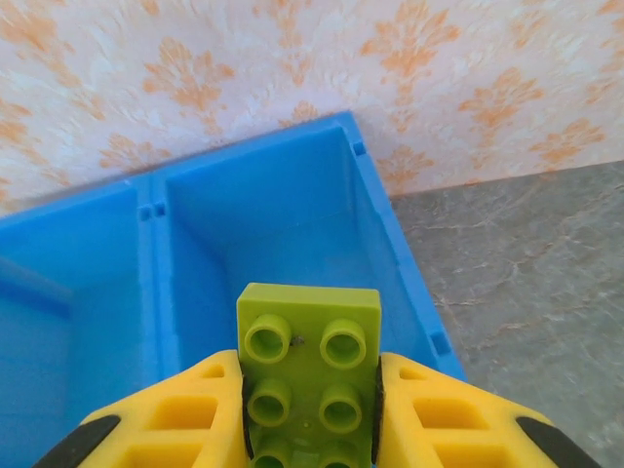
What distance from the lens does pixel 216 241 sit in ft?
1.12

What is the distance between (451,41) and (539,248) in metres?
0.19

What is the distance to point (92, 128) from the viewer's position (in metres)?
0.28

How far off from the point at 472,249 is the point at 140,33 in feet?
0.96

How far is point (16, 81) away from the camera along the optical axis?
0.779 feet

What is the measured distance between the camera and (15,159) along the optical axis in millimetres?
295

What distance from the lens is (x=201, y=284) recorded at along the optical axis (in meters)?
0.28

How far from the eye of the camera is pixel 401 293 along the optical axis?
23.1 centimetres

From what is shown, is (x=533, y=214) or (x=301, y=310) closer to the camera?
(x=301, y=310)

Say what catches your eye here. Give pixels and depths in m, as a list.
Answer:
- table (526,263): 0.319 m
- divider (154,263): 0.240 m
- green brick (310,356): 0.083 m

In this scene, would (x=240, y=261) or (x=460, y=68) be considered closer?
(x=460, y=68)

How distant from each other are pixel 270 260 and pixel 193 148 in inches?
4.64

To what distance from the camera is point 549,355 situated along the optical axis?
284 mm

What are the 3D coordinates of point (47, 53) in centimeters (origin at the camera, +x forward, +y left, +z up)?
(22.3, 15.9, 10.5)

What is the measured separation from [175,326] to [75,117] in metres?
0.17

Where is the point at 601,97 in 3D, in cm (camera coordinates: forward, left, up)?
(28.7, -21.7, 10.2)

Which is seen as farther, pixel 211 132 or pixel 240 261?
pixel 240 261

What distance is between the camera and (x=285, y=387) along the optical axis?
8.4 centimetres
